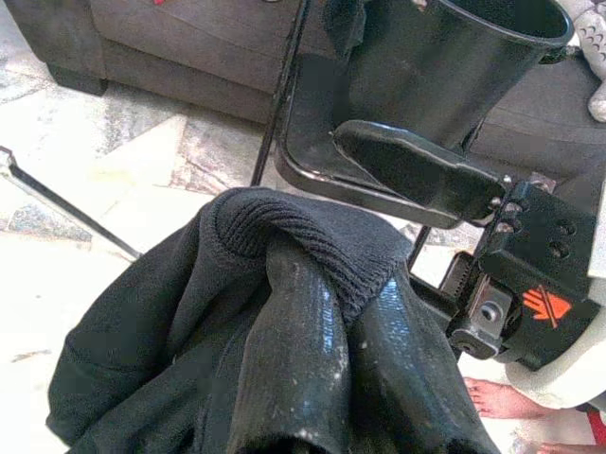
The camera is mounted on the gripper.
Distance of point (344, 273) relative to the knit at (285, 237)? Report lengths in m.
Roughly 0.020 m

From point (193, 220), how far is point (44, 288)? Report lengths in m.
Roughly 0.817 m

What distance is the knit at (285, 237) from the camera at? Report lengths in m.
Roughly 0.082 m

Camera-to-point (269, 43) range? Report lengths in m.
Roughly 0.834 m

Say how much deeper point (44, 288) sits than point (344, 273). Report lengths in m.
Roughly 0.690 m

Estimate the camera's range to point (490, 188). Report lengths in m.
Roughly 0.154 m

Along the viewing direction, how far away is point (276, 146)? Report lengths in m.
Roughly 0.651 m

